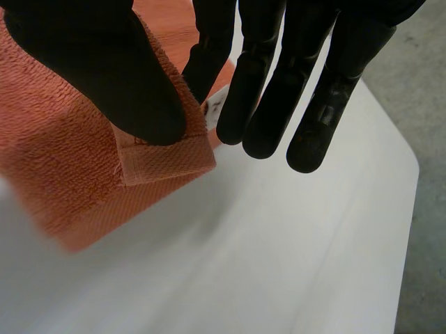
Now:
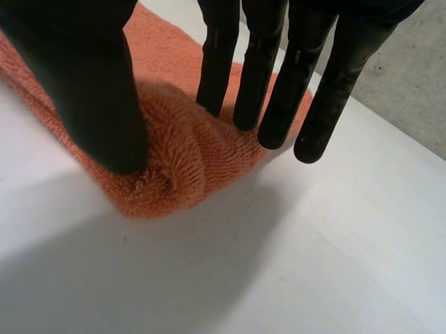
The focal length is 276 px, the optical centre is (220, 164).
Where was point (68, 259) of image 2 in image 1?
out of view
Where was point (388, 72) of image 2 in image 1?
out of view
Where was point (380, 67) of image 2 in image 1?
out of view
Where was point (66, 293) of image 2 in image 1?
out of view
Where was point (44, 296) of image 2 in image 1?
out of view
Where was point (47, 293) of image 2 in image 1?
out of view
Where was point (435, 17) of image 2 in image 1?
out of view
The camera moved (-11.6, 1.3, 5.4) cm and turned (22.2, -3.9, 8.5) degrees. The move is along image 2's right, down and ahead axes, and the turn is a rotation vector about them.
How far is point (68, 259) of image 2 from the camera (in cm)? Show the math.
Same point in image 1: out of view, so can't triangulate
Depth by eye ≈ 15.4 cm
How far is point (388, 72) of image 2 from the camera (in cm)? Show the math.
Same point in image 1: out of view, so can't triangulate
Depth by eye ≈ 57.5 cm
